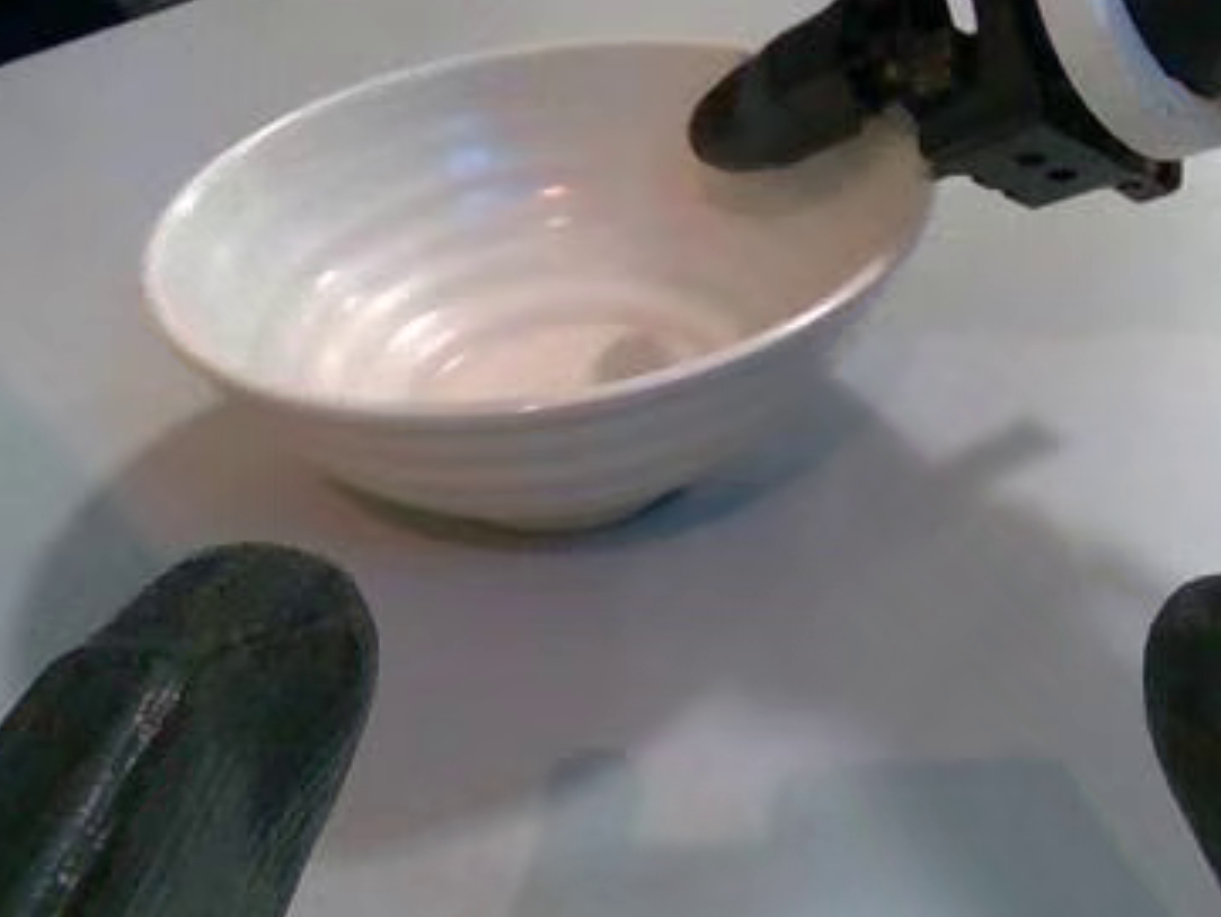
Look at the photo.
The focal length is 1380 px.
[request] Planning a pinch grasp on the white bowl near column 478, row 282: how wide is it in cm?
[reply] 14.0
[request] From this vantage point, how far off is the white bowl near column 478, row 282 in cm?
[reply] 33.7
